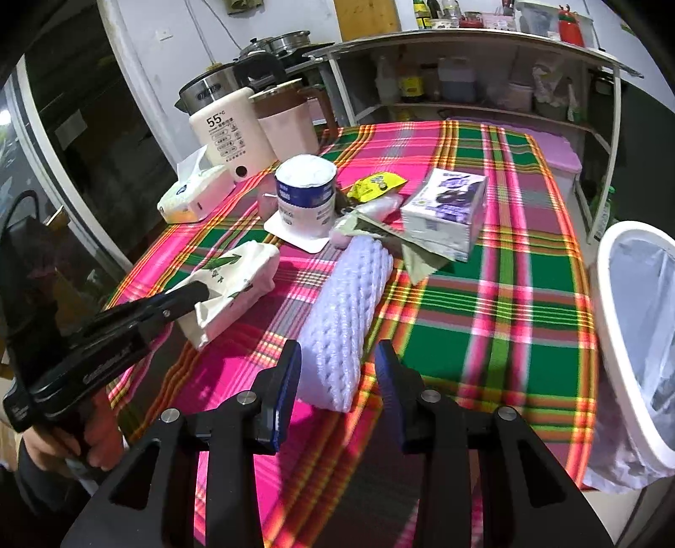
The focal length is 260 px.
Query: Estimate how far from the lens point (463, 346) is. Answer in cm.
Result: Point (463, 346) sits about 13.2 centimetres away.
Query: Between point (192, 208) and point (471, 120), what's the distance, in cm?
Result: That's roughly 105.3 centimetres.
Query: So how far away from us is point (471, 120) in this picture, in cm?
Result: Approximately 79.8 centimetres.
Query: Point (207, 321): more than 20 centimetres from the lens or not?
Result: No.
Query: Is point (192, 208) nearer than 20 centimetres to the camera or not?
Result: No.
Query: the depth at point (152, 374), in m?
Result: It's 0.183 metres away.
